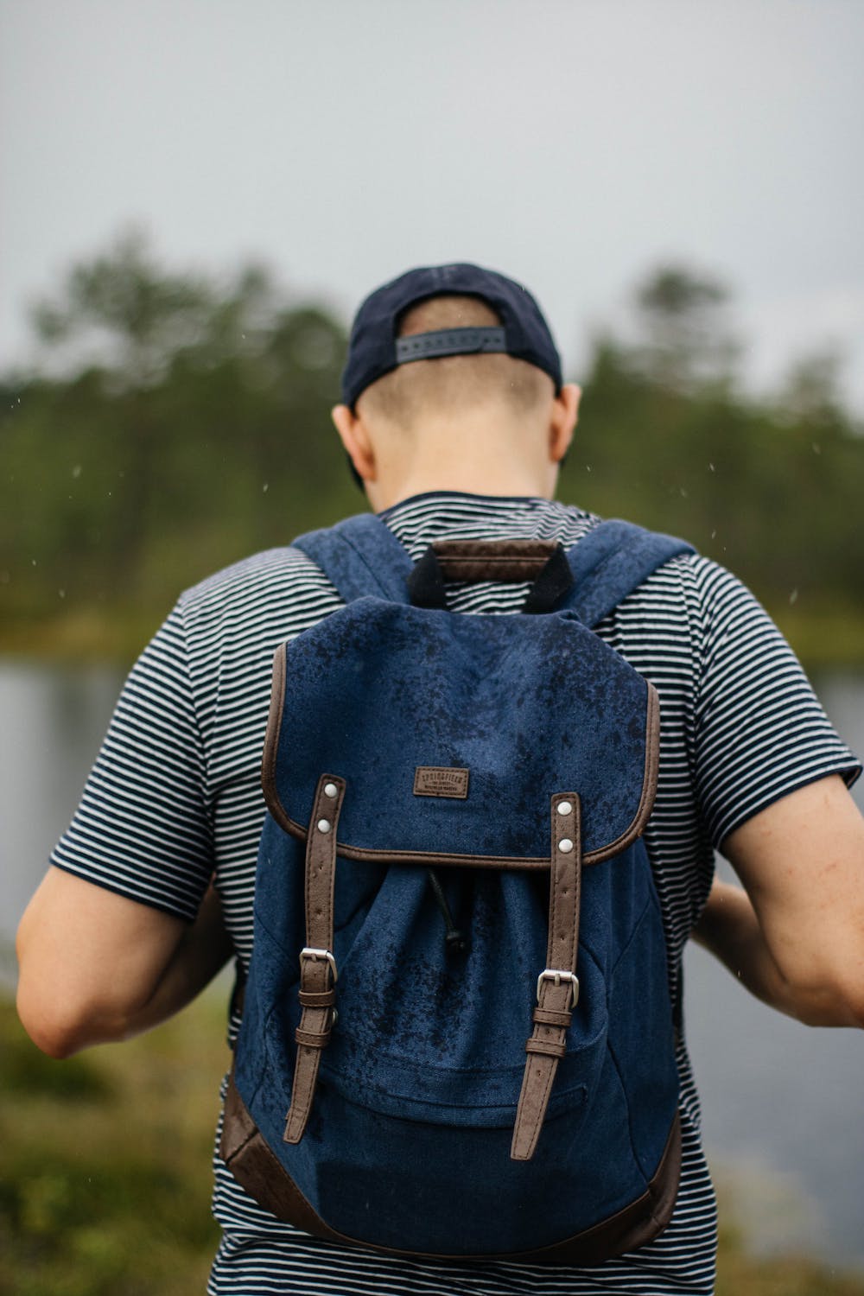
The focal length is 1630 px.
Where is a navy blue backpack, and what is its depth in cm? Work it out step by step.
Pixel: (460, 914)
Opposite edges: (454, 1256), (465, 546)
Size in pixels = sqrt((465 - 454)^2 + (1256 - 546)^2) = 710 px
Actual size ≈ 43.1 cm
Depth = focal length * actual size / size in pixels = 1630 * 43.1 / 710 = 98.9 cm
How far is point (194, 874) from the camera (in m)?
1.118
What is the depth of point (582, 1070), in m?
0.969
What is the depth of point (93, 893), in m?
1.095
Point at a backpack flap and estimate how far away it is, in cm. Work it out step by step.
Pixel: (460, 736)
Opposite edges: (270, 721), (654, 752)
Size in pixels = sqrt((654 - 270)^2 + (752 - 721)^2) = 385 px
Actual size ≈ 23.6 cm
Depth = focal length * actual size / size in pixels = 1630 * 23.6 / 385 = 99.9 cm
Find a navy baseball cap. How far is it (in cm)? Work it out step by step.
Pixel: (451, 341)
Opposite edges: (350, 339), (542, 315)
Size in pixels = sqrt((542 - 350)^2 + (339 - 315)^2) = 193 px
Actual size ≈ 14.4 cm
Depth = focal length * actual size / size in pixels = 1630 * 14.4 / 193 = 121.6 cm
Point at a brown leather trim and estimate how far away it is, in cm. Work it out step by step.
Pixel: (565, 1251)
Opposite edges: (227, 1165), (662, 1228)
Size in pixels = sqrt((662 - 227)^2 + (1228 - 1165)^2) = 440 px
Actual size ≈ 28.0 cm
Depth = focal length * actual size / size in pixels = 1630 * 28.0 / 440 = 103.7 cm
